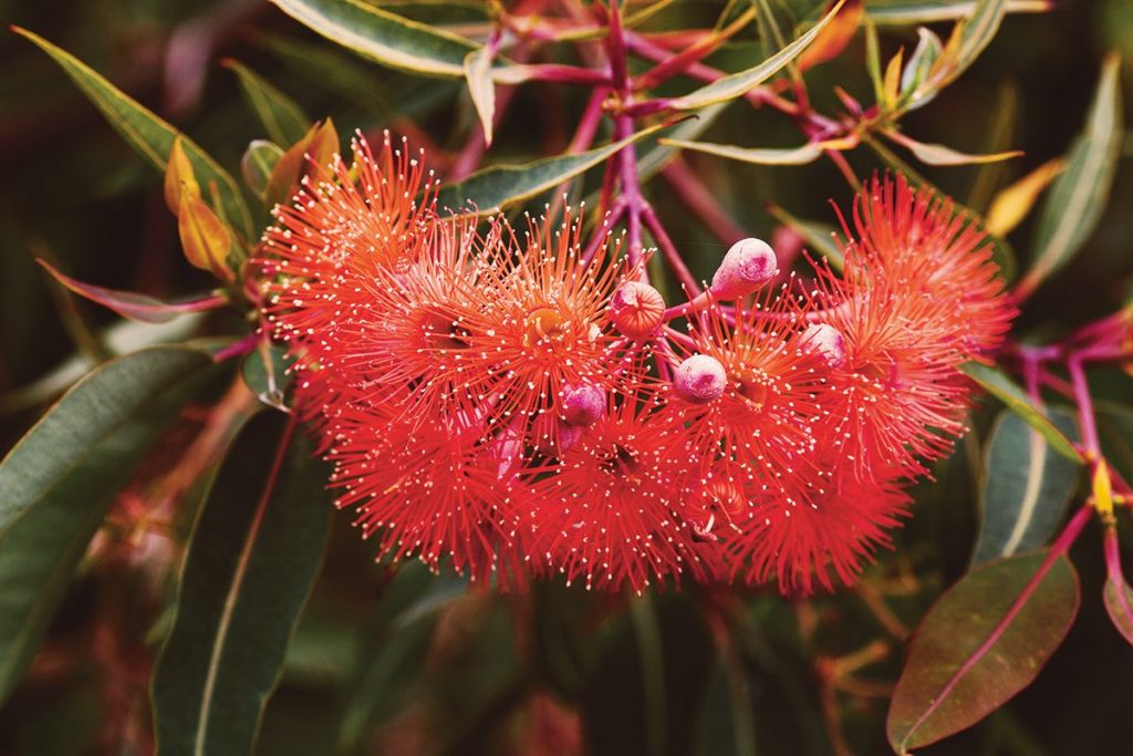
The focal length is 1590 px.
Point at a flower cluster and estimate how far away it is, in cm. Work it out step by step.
Location: (622, 392)
Edge pixels: (277, 335), (962, 410)
Apparent size = √((962 − 277)² + (410 − 335)²) = 689 px
True size ≈ 13.6 cm
Depth = focal length × true size / apparent size = 1590 × 13.6 / 689 = 31.4 cm
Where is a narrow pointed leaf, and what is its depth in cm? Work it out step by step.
Location: (151, 134)
Edge pixels: (12, 28), (252, 227)
Apparent size = √((252 − 12)² + (227 − 28)²) = 312 px
True size ≈ 7.0 cm
Depth = focal length × true size / apparent size = 1590 × 7.0 / 312 = 35.7 cm
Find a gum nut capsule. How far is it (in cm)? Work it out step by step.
Location: (745, 270)
Edge pixels: (713, 294), (770, 248)
Apparent size = √((770 − 713)² + (294 − 248)²) = 73 px
True size ≈ 1.4 cm
Depth = focal length × true size / apparent size = 1590 × 1.4 / 73 = 30.5 cm
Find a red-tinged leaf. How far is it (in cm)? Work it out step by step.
Location: (134, 300)
Edge pixels: (39, 262), (222, 304)
Apparent size = √((222 − 39)² + (304 − 262)²) = 188 px
True size ≈ 4.2 cm
Depth = focal length × true size / apparent size = 1590 × 4.2 / 188 = 35.5 cm
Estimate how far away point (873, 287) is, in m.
0.319
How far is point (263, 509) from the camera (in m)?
0.367
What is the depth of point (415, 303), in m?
0.308
